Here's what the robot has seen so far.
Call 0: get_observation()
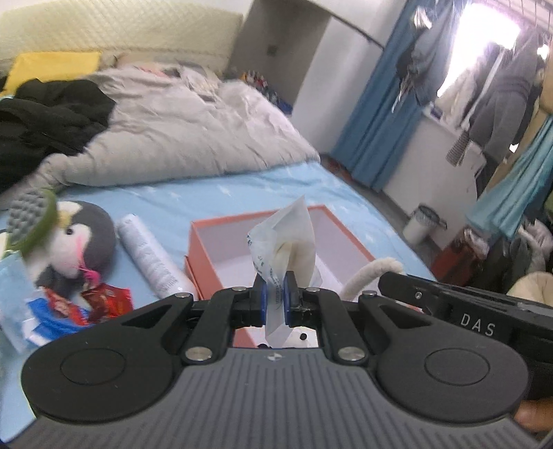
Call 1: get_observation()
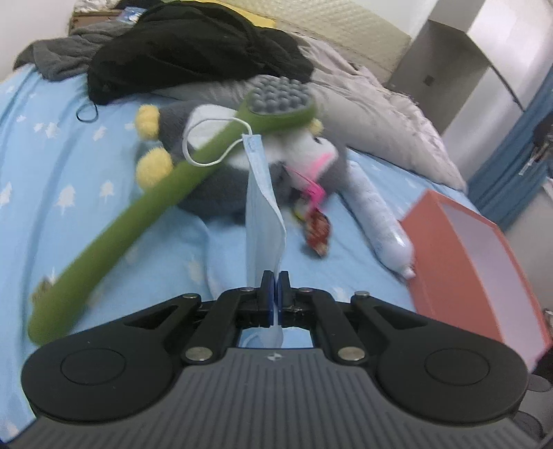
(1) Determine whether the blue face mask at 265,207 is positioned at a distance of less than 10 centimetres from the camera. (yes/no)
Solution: no
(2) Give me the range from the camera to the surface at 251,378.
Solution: 5.1 centimetres
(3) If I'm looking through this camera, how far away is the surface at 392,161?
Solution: 64.9 centimetres
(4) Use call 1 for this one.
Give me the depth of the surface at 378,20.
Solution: 132.7 centimetres
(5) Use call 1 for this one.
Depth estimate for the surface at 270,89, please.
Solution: 29.9 centimetres
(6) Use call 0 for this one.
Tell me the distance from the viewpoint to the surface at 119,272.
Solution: 39.4 centimetres
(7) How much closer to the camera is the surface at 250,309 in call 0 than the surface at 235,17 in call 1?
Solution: 34.7 centimetres
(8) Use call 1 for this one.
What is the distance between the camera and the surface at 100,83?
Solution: 35.9 centimetres
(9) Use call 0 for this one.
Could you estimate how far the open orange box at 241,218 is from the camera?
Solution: 46.0 centimetres
